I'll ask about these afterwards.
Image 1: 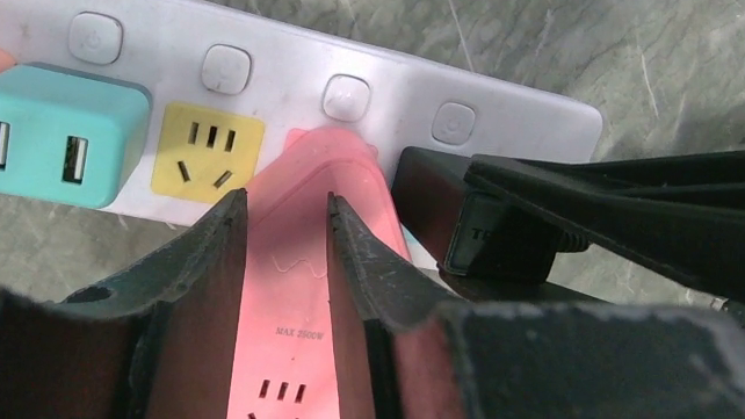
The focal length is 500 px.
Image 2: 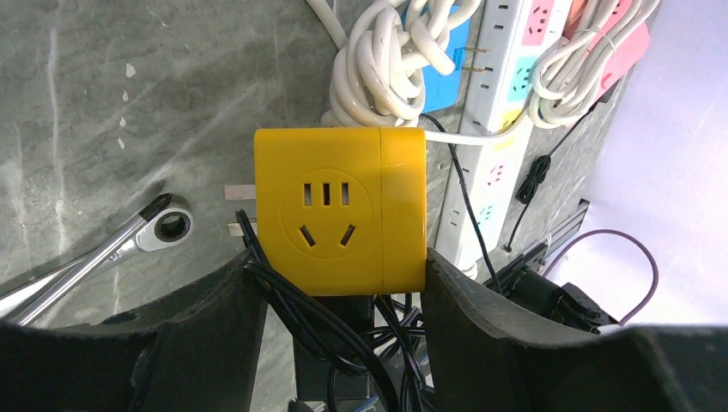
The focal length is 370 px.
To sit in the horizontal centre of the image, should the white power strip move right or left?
left
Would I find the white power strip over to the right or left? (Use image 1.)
left
